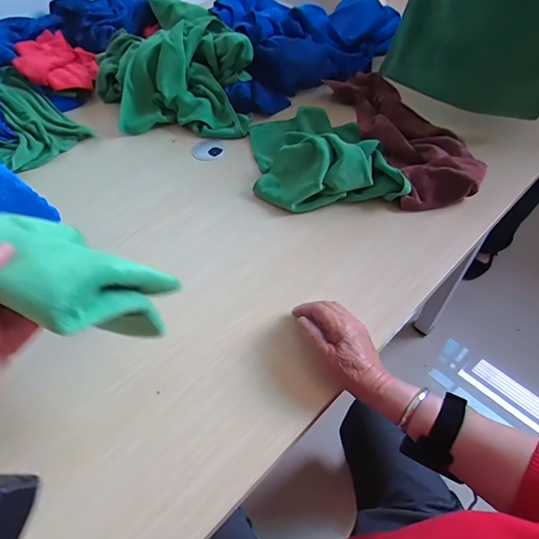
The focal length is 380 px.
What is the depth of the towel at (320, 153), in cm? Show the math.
Opposite edges: (253, 187), (411, 186)
Physical size ≈ 29.0 cm
Size in pixels = √((411 − 253)² + (187 − 186)²) = 158 px
Distance from the camera = focal length × physical size ÷ size in pixels = 380 × 29.0 ÷ 158 = 69.7 cm
